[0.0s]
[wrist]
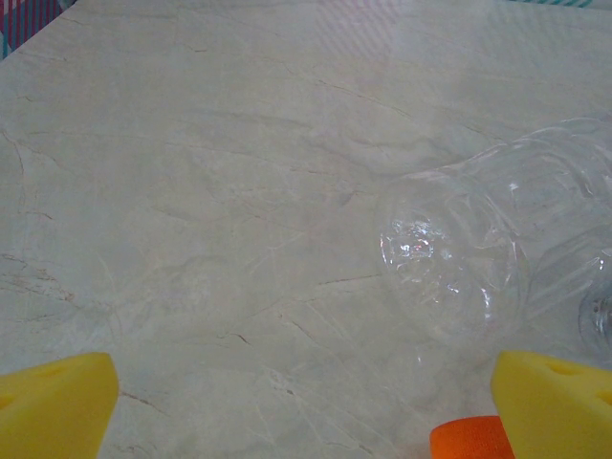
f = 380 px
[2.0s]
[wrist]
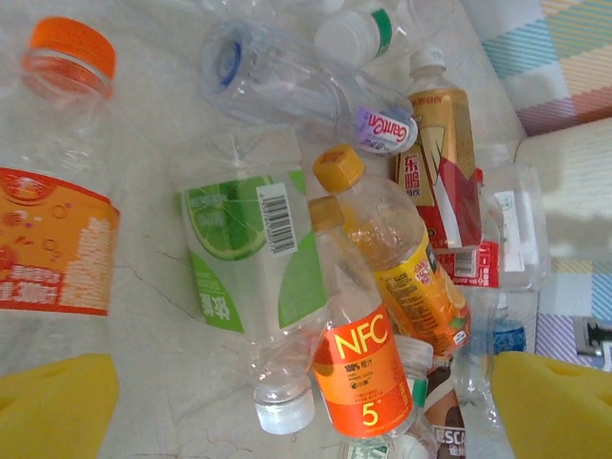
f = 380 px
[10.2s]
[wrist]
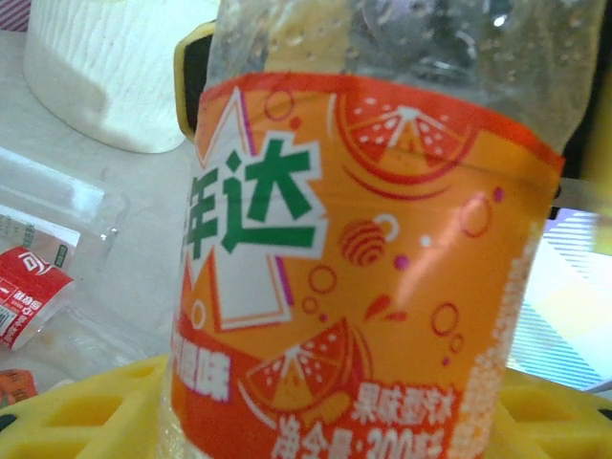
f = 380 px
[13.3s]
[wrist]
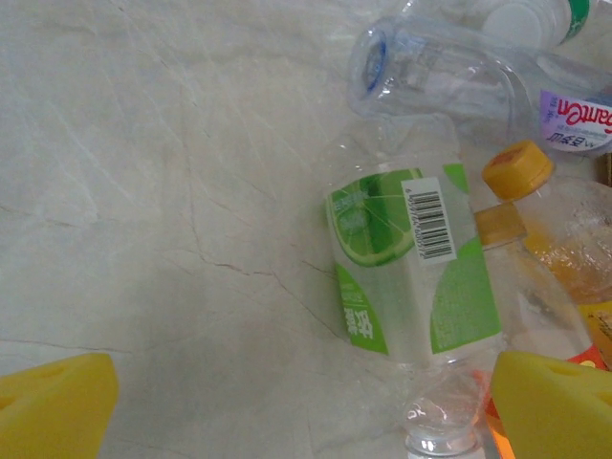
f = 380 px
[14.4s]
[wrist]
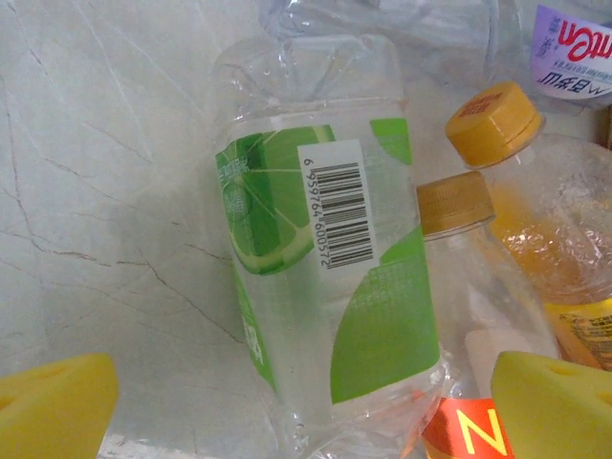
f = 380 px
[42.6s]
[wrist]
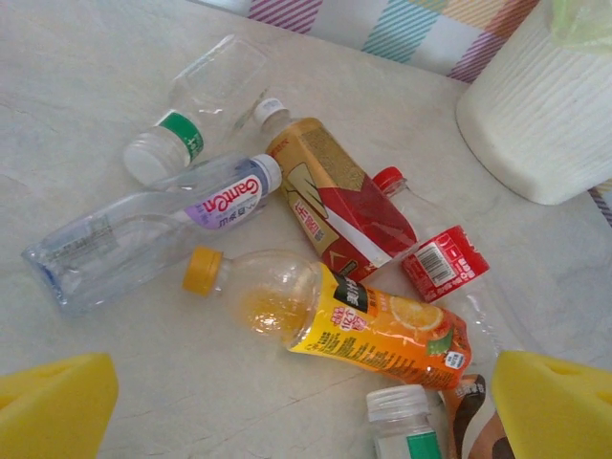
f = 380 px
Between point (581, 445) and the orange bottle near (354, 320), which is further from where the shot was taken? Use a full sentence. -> Of the orange bottle near (354, 320) and point (581, 445), the one with the larger depth is the orange bottle near (354, 320).
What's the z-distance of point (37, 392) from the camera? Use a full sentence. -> The distance from the camera to point (37, 392) comes out to 69 mm.
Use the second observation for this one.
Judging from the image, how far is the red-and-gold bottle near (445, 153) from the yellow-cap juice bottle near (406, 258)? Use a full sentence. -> The real-world distance between the red-and-gold bottle near (445, 153) and the yellow-cap juice bottle near (406, 258) is approximately 109 mm.
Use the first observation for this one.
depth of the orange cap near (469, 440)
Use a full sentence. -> The range from the camera to the orange cap near (469, 440) is 117 mm.
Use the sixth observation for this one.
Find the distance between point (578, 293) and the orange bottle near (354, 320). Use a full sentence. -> The 3D distance between point (578, 293) and the orange bottle near (354, 320) comes to 370 mm.
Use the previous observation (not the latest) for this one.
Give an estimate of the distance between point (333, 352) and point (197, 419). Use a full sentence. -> Measured point to point, point (333, 352) and point (197, 419) are 76 mm apart.
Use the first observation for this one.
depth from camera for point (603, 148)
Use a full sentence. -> Seen from the camera, point (603, 148) lies at a depth of 226 mm.
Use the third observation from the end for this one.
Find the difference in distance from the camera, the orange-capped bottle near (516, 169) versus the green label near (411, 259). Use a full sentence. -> Measured from the camera, the orange-capped bottle near (516, 169) sits behind the green label near (411, 259) by 46 mm.
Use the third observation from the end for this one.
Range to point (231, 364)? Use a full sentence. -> The z-distance from the camera to point (231, 364) is 171 mm.
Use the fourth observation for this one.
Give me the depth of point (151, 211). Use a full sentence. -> The distance from the camera to point (151, 211) comes out to 170 mm.
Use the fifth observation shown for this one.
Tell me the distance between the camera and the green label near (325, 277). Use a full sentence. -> The distance from the camera to the green label near (325, 277) comes out to 95 mm.
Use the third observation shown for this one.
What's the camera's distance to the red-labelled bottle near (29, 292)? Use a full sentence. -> In camera coordinates, the red-labelled bottle near (29, 292) has a depth of 256 mm.
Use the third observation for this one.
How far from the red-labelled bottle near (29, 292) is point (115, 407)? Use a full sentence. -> The direct distance between point (115, 407) and the red-labelled bottle near (29, 292) works out to 245 mm.
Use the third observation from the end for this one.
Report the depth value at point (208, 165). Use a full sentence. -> Point (208, 165) sits 181 mm from the camera.
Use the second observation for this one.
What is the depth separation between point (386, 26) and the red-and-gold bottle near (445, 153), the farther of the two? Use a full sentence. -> Behind point (386, 26), at a greater camera distance, sits the red-and-gold bottle near (445, 153), by 42 mm.
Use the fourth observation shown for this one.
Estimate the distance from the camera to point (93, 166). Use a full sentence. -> The depth of point (93, 166) is 165 mm.
